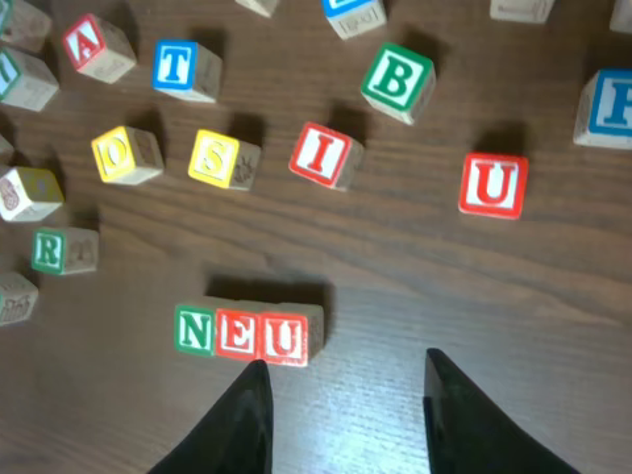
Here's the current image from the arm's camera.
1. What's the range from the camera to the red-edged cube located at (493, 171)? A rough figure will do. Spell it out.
twenty-one centimetres
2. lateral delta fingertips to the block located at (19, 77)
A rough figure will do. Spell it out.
left by twenty-three centimetres
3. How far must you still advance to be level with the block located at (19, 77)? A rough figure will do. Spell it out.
twenty-five centimetres
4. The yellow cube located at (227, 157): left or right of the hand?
left
